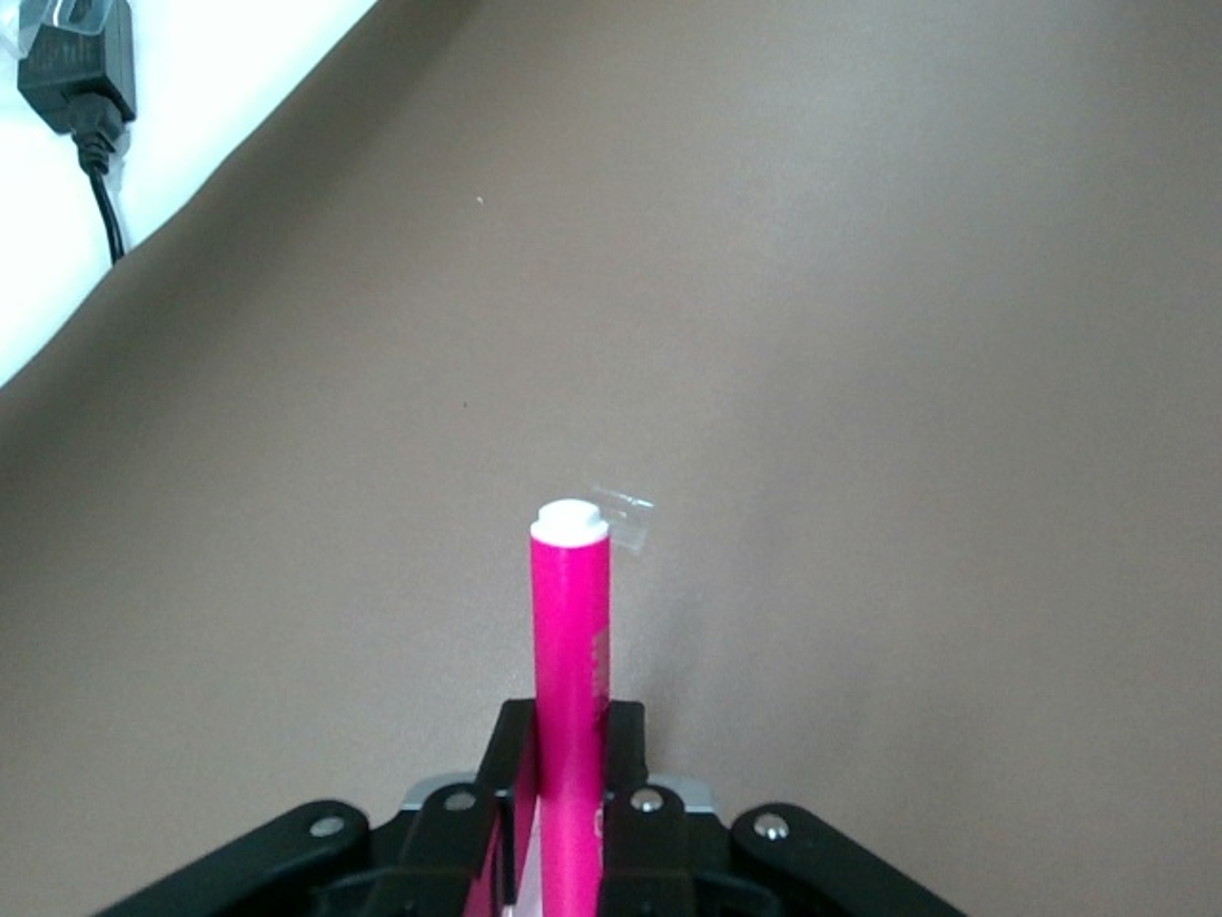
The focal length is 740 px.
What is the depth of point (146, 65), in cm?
41.7
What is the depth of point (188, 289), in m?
0.36
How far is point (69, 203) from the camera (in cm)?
36.9
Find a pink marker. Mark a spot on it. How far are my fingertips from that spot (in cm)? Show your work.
Where the fingertips would meet: at (570, 746), depth ~ 16.4 cm
Pink marker: at (569, 545), depth ~ 13.4 cm
Ahead = object depth - fingertip depth = 13.4 - 16.4 = -3.0 cm
Right of the fingertips ~ 0.2 cm
Down from the fingertips ~ -4.8 cm
Distance = sqrt(ahead**2 + right**2 + down**2) = sqrt((-3.0)**2 + 0.2**2 + (-4.8)**2) = 5.7 cm
